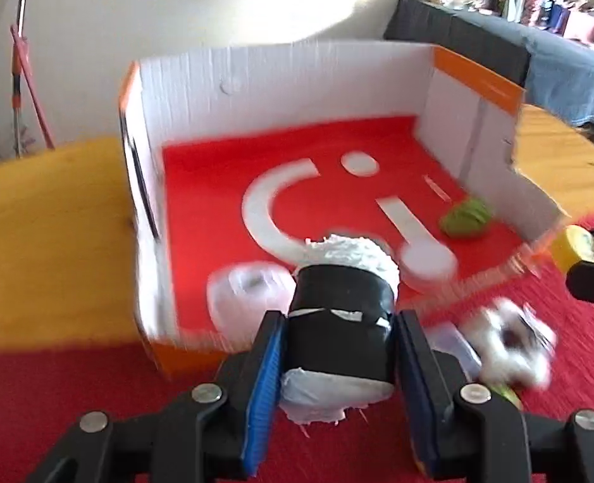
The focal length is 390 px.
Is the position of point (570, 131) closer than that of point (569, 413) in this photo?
No

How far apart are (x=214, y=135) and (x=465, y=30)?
2.938 ft

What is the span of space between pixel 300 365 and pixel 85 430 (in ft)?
0.200

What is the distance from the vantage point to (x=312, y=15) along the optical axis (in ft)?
3.807

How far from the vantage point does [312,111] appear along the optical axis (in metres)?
0.351

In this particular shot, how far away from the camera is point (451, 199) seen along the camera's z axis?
0.320 meters

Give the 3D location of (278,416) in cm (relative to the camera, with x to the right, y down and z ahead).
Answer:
(-1.1, 9.1, 18.9)

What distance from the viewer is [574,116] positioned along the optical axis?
0.825 m

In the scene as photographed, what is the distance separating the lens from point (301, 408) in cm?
10.5

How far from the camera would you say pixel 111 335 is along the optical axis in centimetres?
22.3

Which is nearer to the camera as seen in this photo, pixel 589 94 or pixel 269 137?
pixel 269 137

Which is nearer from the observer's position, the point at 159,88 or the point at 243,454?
the point at 243,454

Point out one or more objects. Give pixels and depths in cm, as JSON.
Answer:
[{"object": "cardboard box", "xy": [289, 68], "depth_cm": 32.0}, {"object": "black-banded white roll", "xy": [339, 322], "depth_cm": 11.0}]

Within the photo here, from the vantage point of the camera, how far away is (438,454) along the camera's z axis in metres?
0.065

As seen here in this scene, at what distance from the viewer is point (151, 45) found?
110.4cm

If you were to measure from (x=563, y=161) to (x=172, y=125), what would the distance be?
458 millimetres

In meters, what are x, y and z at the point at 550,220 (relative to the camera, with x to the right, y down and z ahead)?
(0.184, -0.014, 0.238)

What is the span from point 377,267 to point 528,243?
0.210 metres
